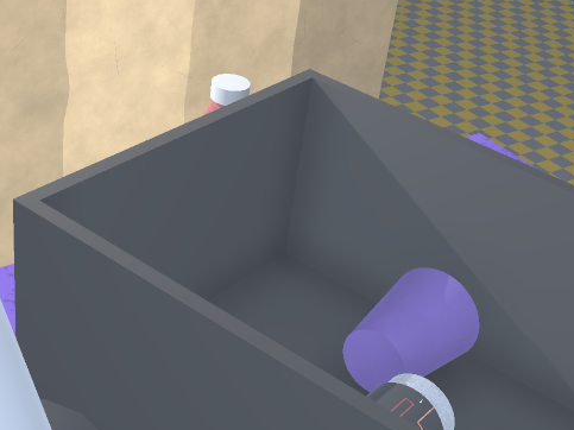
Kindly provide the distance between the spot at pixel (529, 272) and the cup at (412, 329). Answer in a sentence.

A straight line from the spot at pixel (529, 272) to the cup at (412, 329) would be 10.0 cm long.

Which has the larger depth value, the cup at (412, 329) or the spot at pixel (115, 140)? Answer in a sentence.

Between the cup at (412, 329) and the spot at pixel (115, 140), the one lying at greater depth is the spot at pixel (115, 140).

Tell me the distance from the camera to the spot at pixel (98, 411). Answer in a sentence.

The estimated depth of the spot at pixel (98, 411) from the camera is 66.7 cm.

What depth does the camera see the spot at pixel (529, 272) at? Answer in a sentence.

The scene depth at the spot at pixel (529, 272) is 77.9 cm.

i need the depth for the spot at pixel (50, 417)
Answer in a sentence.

From where the picture was taken, the spot at pixel (50, 417) is about 45.2 cm away.

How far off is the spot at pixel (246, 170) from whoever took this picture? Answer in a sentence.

In this image, the depth of the spot at pixel (246, 170) is roughly 81.8 cm.

